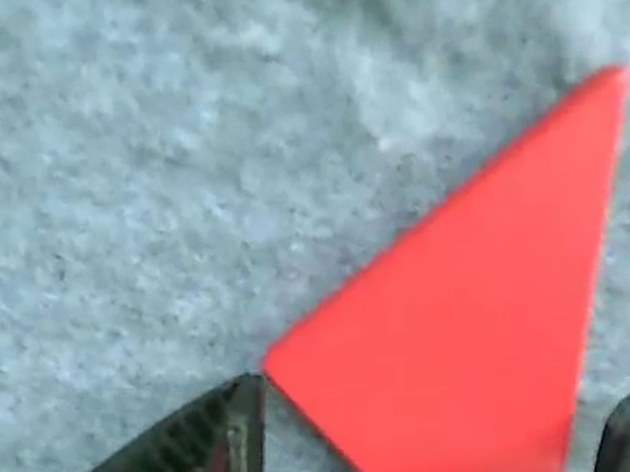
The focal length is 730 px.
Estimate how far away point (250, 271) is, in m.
0.117
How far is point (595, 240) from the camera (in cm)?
10.4
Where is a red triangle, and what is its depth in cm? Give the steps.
Location: (437, 371)
Edge pixels: (314, 312), (581, 356)
Span in pixels = √((581 - 314)² + (356 - 312)²) = 271 px
Physical span ≈ 4.1 cm
Depth = focal length × physical span / span in pixels = 730 × 4.1 / 271 = 11.0 cm
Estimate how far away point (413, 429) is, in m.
0.115
